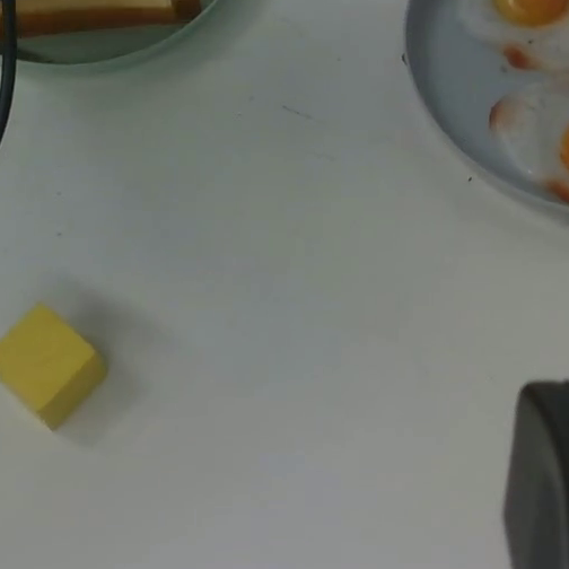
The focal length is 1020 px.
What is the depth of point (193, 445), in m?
0.45
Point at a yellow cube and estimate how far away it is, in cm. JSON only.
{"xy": [42, 358], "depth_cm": 42.8}
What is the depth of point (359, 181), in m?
0.50
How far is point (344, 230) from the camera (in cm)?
48.5
